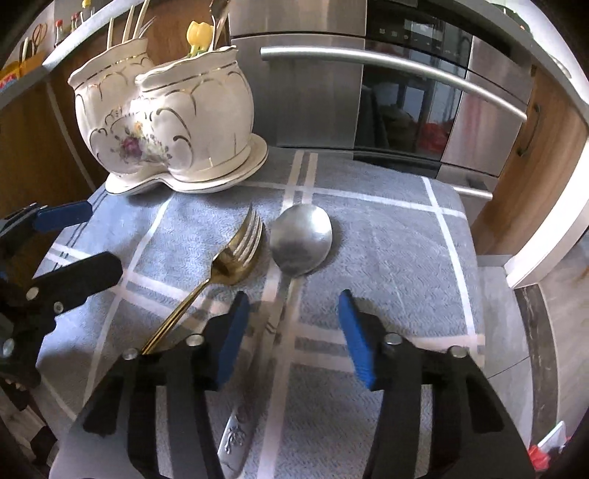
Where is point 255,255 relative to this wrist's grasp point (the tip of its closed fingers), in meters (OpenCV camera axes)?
(-0.024, -0.028, 0.014)

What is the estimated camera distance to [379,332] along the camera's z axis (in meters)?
0.081

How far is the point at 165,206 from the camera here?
0.596 ft

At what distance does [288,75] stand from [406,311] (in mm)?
344

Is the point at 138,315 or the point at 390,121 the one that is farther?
the point at 390,121

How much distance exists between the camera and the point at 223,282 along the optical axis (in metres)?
0.130

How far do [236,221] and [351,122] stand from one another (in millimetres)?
289

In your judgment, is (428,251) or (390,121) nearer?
(428,251)

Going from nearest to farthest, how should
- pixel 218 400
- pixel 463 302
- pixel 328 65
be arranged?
1. pixel 218 400
2. pixel 463 302
3. pixel 328 65

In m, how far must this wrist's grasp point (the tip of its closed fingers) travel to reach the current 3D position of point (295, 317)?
0.010

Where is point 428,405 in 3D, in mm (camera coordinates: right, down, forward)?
(74, 88, 82)

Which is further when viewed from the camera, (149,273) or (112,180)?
(112,180)

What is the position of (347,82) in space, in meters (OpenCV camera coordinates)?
(0.086, -0.247, 0.281)

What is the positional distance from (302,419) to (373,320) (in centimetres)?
6.1

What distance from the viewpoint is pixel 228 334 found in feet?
0.266

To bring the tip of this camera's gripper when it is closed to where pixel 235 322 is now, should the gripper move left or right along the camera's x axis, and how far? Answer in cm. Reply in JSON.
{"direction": "left", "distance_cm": 2.6}

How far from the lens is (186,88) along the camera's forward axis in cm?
10.6

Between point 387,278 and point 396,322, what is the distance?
3.0cm

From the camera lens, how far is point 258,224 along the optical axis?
0.508 ft

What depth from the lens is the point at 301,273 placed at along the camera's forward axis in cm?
13.5

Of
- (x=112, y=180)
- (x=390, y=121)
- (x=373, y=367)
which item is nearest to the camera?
(x=373, y=367)

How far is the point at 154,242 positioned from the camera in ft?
0.517

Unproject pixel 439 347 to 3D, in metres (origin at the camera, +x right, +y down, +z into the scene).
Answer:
(0.086, 0.062, 0.102)

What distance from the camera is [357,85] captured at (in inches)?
11.11

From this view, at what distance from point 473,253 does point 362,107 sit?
289mm

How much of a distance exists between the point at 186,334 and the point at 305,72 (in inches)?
14.14

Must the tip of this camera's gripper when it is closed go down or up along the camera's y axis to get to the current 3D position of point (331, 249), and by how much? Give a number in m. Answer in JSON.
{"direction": "up", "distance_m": 0.031}
